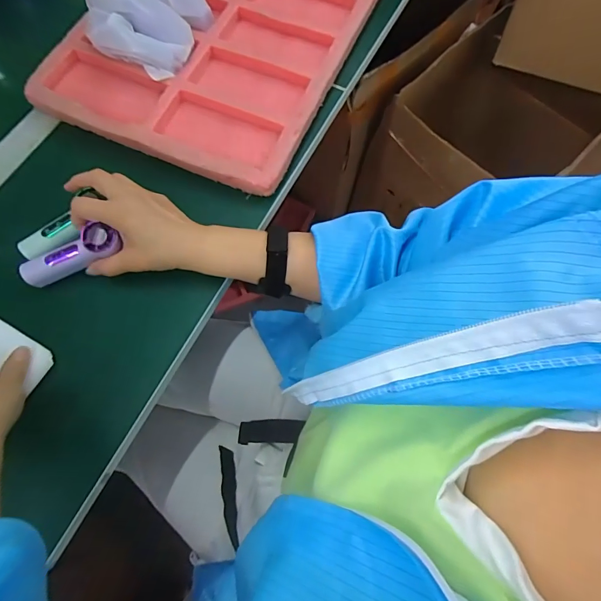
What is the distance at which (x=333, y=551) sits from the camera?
20.5 cm

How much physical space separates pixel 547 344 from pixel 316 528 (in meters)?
0.16

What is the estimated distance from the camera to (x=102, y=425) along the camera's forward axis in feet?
1.22

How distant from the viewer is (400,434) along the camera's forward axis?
227 millimetres

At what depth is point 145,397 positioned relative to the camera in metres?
0.39

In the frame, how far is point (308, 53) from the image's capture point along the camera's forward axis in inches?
19.78

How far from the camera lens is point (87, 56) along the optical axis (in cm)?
48.2

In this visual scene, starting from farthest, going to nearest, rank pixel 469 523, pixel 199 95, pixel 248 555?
pixel 199 95 → pixel 248 555 → pixel 469 523

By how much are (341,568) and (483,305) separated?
163 mm

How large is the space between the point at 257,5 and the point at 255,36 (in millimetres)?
49

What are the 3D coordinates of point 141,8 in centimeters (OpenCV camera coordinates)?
(-18.7, -34.3, 44.9)

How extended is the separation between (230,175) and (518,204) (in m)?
0.29

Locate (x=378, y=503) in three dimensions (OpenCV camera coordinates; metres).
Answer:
(0.042, 0.111, 0.208)

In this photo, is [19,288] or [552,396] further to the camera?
[19,288]

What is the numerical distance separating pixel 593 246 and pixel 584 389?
0.242 feet

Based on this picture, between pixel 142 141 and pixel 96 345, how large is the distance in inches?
9.25

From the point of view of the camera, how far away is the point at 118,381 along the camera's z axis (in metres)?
0.39

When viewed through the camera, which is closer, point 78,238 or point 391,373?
point 391,373

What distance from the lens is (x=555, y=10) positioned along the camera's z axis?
743mm

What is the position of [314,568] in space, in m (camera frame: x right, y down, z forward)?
(0.008, 0.142, 0.203)

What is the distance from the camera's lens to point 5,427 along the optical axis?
0.29m

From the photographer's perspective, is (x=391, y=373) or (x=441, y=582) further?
(x=391, y=373)

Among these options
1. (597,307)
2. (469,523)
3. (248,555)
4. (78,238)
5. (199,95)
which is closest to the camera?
(597,307)
